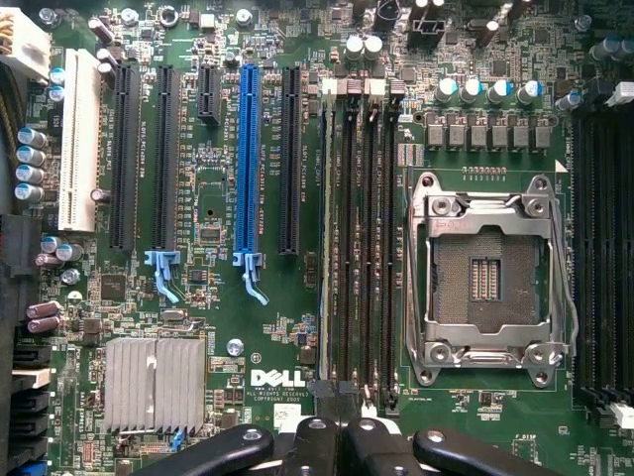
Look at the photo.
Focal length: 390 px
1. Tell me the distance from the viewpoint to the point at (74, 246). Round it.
19 centimeters
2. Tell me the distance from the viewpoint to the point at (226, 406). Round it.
19 centimeters
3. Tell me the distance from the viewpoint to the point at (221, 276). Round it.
19 centimeters
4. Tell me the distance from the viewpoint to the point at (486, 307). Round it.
19 centimeters
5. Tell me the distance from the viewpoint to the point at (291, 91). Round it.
19 centimeters
